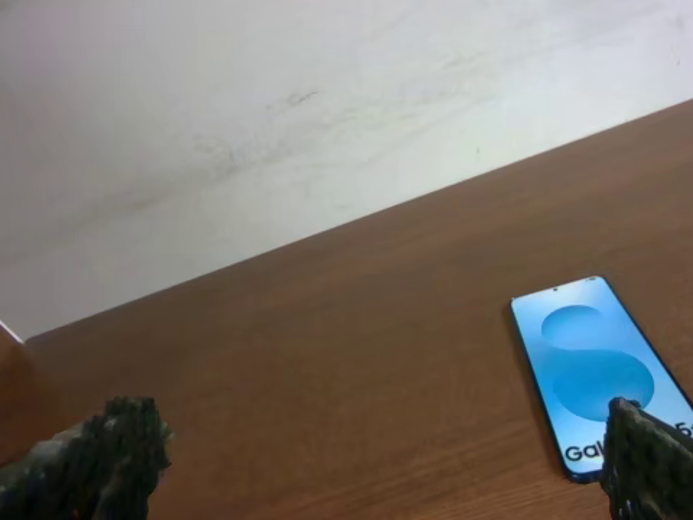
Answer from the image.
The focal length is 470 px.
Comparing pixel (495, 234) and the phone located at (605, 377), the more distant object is pixel (495, 234).
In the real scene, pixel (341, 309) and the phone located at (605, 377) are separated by 25 centimetres, point to point.
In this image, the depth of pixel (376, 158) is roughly 60 centimetres.
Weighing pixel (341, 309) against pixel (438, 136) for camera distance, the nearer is pixel (341, 309).
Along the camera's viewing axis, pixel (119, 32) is 54 centimetres out.
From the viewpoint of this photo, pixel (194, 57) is 55 centimetres away.
